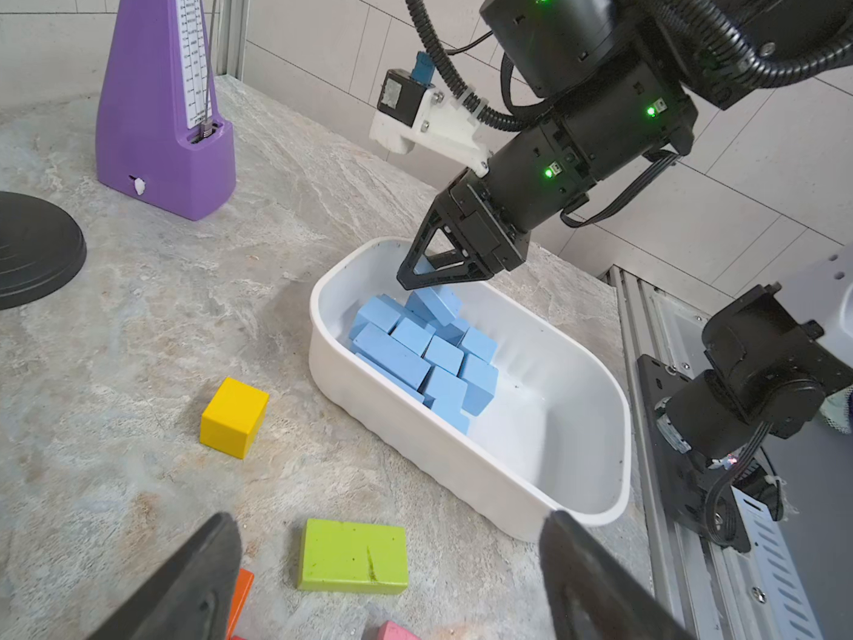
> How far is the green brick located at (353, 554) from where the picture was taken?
Roughly 0.222 meters from the viewpoint.
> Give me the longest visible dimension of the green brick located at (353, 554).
It's 0.060 meters long.
